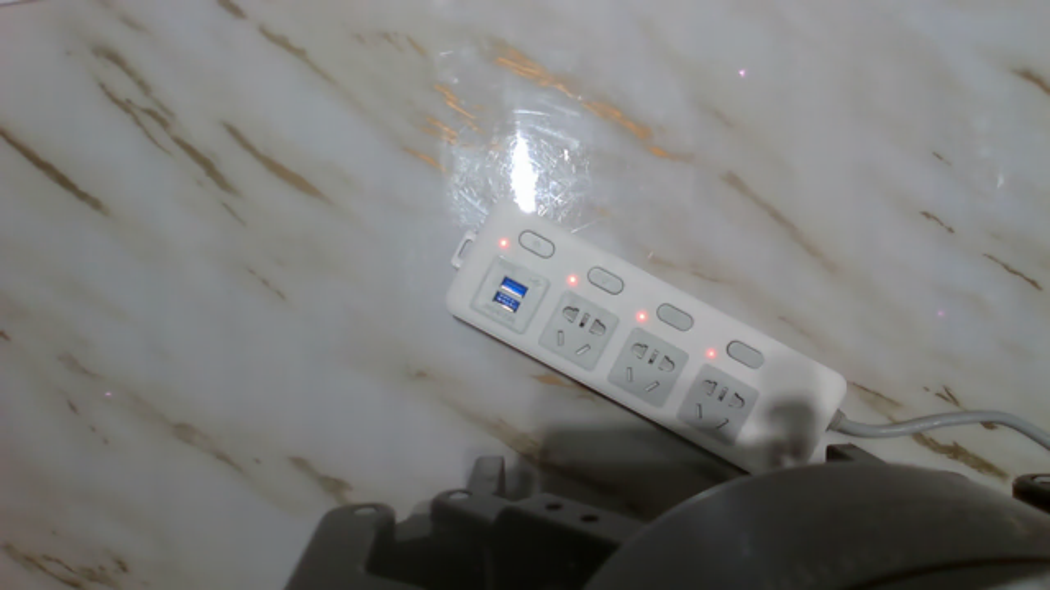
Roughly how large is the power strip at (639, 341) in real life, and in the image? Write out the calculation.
Physical span ≈ 22.5 cm
Opposite edges: (458, 246), (820, 436)
Apparent span = sqrt((820 - 458)^2 + (436 - 246)^2) = 409 px
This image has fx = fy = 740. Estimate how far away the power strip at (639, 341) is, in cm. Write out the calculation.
Distance from the camera = focal length * physical span / apparent span = 740 * 22.5 / 409 = 40.7 cm
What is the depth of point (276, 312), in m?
0.429
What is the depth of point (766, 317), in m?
0.427
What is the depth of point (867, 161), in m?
0.426
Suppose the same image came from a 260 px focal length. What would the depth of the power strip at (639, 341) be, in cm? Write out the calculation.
Distance from the camera = focal length * physical span / apparent span = 260 * 22.5 / 409 = 14.3 cm
